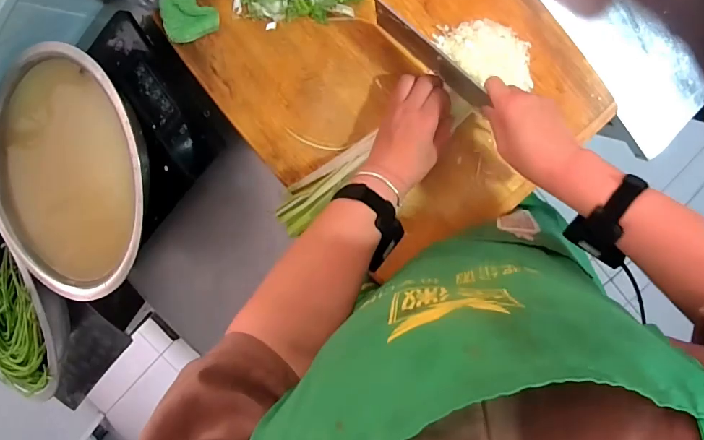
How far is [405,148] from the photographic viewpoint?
50.0cm

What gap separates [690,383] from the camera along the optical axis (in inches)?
6.21

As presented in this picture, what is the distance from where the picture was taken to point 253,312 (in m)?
0.358

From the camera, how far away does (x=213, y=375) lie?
0.272 meters

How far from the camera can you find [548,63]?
0.522 m

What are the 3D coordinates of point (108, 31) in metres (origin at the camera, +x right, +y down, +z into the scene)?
(-0.382, -0.250, 0.551)

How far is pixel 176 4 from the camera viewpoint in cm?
52.6

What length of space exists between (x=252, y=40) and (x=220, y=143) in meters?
0.150

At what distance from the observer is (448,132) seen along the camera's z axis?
571 millimetres

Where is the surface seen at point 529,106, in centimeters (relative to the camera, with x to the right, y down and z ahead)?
(17.7, -11.3, 41.2)

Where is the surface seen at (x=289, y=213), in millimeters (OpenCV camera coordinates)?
(-87, -7, 620)

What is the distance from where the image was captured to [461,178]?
583 millimetres

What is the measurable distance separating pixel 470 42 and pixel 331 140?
0.224m

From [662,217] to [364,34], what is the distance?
1.387 feet

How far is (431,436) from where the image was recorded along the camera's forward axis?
18.0 centimetres
